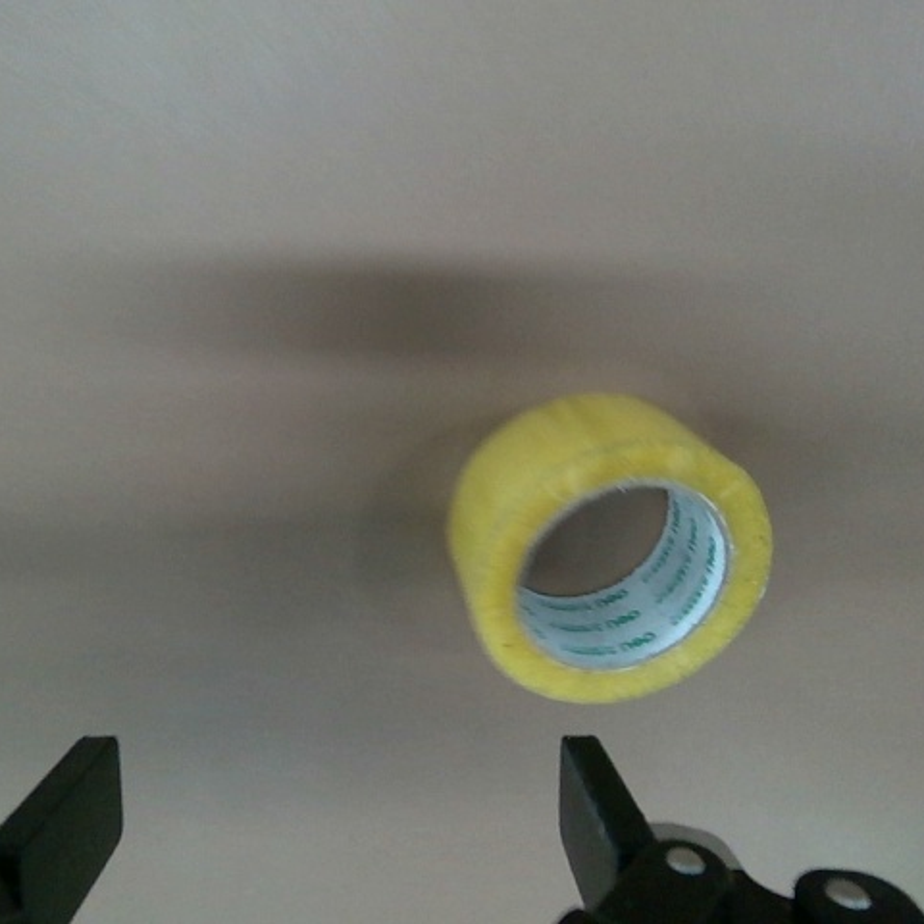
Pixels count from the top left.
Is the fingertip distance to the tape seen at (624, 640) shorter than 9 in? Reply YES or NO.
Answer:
YES
